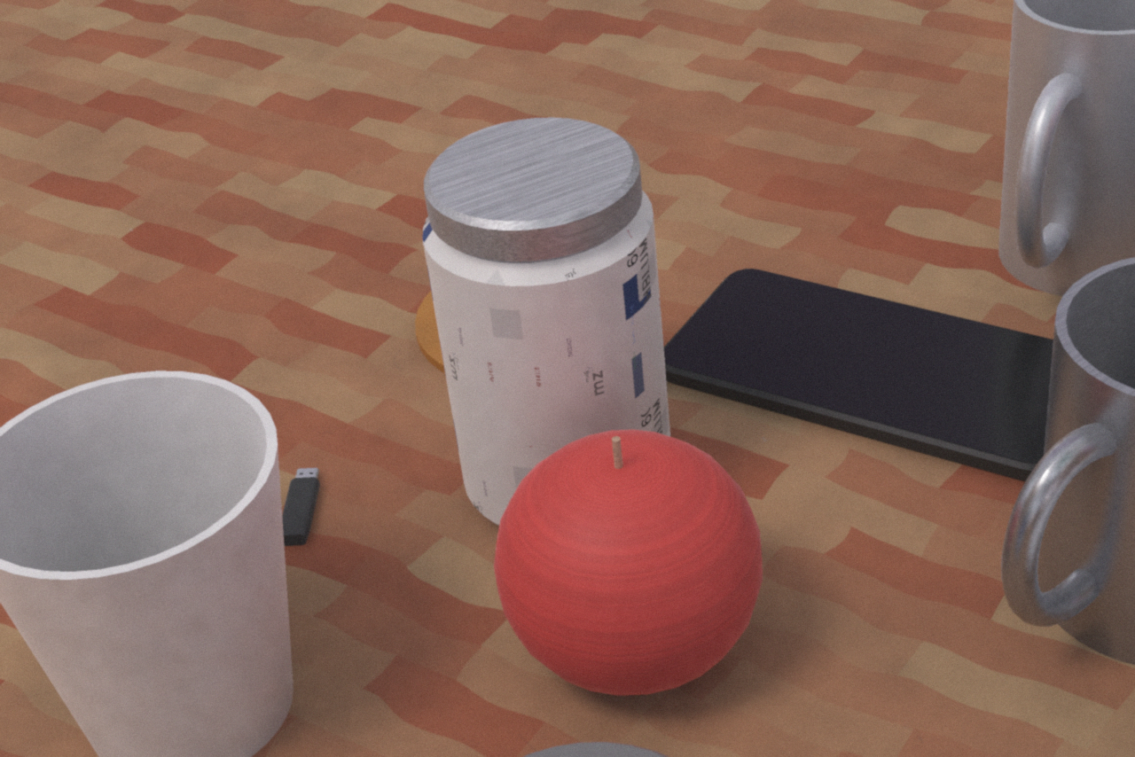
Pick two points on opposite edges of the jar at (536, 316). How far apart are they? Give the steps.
Physical size ≈ 7.1 cm
Opposite edges: (439, 333), (658, 296)
Apparent size = √((658 - 439)² + (333 - 296)²) = 222 px
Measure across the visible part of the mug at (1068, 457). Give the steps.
Physical size ≈ 10.7 cm
Opposite edges: (1068, 290), (1068, 632)
Apparent size = 632 - 290 = 342 px
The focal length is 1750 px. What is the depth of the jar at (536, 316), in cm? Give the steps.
Distance = focal length · physical size / apparent size = 1750 · 7.1 / 222 = 56.0 cm
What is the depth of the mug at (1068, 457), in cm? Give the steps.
Distance = focal length · physical size / apparent size = 1750 · 10.7 / 342 = 54.8 cm
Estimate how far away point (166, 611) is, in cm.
47.5
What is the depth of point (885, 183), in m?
0.767
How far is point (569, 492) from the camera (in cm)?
50.7
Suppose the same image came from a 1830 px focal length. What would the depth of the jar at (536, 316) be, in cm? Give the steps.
Distance = focal length · physical size / apparent size = 1830 · 7.1 / 222 = 58.5 cm
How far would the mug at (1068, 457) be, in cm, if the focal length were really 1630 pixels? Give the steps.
Distance = focal length · physical size / apparent size = 1630 · 10.7 / 342 = 51.0 cm
